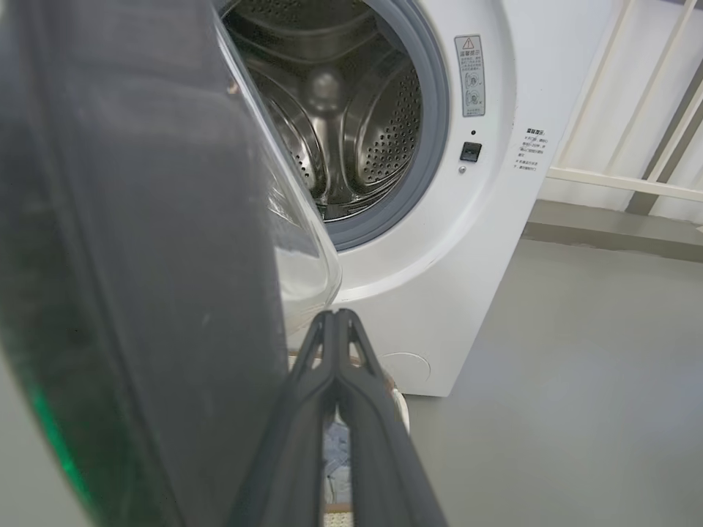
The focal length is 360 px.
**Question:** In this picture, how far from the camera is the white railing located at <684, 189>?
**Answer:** About 49.5 inches

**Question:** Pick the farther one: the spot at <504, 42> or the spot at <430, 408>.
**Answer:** The spot at <430, 408>

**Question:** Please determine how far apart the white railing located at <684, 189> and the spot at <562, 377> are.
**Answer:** About 40.8 inches

